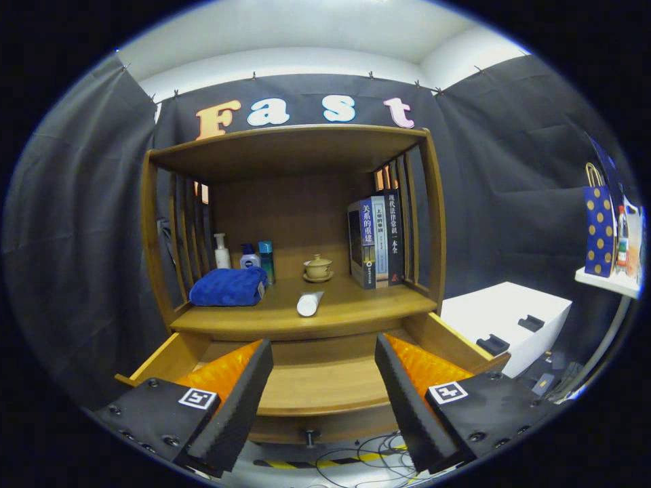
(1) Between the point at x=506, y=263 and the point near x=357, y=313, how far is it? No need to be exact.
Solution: ~1230mm
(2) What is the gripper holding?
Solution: Nothing; its jaws are open and empty
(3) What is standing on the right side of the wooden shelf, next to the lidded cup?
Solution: A row of upright books
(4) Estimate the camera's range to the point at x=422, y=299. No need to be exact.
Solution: Close to 416mm.
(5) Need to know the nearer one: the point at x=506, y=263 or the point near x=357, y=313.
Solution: The point near x=357, y=313 is closer.
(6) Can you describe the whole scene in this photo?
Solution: A wooden cabinet with an open shelf and a pulled-out drawer stands in front of dark cloth curtains, with colourful letters along its top. The shelf holds various household items, including books, bottles and a folded cloth. Two dark gripper fingers with orange inner parts reach in from the bottom of the view.
